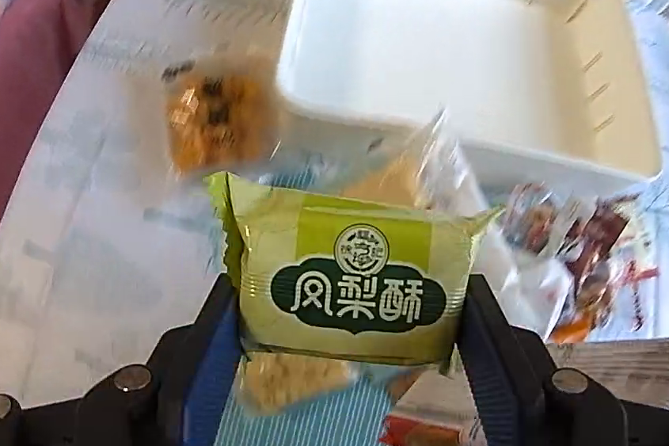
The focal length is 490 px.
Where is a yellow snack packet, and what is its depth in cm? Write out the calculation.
Location: (332, 276)
Edge pixels: (225, 257), (465, 291)
Apparent size = √((465 − 225)² + (291 − 257)²) = 242 px
Real size ≈ 5.6 cm
Depth = focal length × real size ÷ apparent size = 490 × 5.6 ÷ 242 = 11.3 cm
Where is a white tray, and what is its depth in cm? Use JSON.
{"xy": [420, 7], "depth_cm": 47.0}
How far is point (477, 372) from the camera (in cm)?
9.6
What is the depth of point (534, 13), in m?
0.502
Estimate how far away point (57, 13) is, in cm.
61.1
